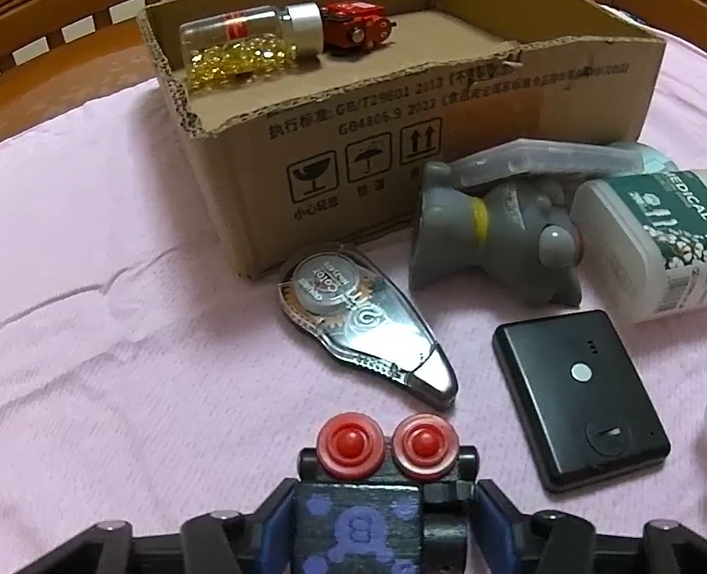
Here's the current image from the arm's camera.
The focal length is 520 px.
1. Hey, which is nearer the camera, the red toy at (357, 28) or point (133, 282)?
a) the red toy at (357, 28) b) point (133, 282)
b)
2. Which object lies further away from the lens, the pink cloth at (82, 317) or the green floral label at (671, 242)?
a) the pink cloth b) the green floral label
a)
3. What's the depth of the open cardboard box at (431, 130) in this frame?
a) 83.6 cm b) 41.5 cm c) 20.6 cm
c)
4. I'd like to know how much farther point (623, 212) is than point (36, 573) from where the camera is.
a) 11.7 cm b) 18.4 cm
a)
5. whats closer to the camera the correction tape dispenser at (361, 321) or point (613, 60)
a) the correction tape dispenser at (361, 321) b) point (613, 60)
a)
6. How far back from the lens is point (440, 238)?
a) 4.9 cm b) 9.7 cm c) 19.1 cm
c)
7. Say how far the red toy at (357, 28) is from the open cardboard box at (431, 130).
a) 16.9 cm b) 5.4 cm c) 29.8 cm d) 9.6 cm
a)
